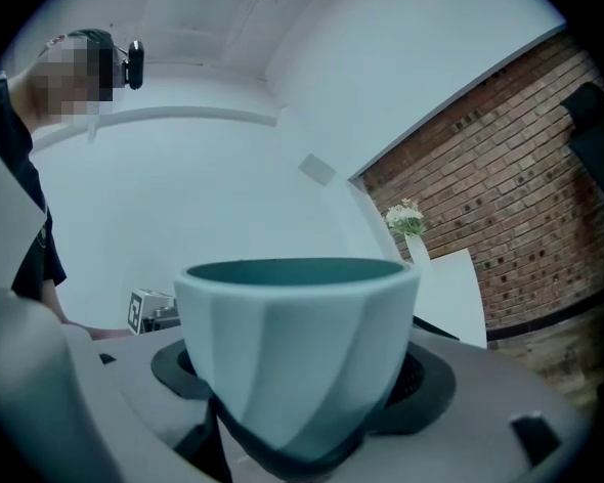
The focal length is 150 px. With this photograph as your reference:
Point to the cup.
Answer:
(300, 344)

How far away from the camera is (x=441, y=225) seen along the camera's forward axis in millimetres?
704

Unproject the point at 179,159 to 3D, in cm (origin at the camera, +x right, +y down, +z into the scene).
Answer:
(-58.1, -39.1, 56.3)

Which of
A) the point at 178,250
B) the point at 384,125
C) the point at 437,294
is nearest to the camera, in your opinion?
the point at 437,294

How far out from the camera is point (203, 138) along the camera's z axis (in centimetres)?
67.2

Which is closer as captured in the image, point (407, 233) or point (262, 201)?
point (407, 233)

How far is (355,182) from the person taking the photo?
3.245 feet

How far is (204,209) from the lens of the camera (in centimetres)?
56.9

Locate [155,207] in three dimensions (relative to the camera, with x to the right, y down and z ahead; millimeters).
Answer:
(-566, -130, 451)

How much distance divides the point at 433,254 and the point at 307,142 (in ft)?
3.425

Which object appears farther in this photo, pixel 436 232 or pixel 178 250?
pixel 436 232

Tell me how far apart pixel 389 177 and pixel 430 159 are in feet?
0.888

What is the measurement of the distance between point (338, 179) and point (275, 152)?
0.446 metres

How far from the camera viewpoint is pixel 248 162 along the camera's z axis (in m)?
0.778

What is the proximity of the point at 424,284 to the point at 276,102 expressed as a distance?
1.688 metres

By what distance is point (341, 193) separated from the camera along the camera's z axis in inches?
37.71

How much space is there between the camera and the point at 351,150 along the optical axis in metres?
0.864

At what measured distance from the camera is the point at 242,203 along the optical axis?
2.218 ft
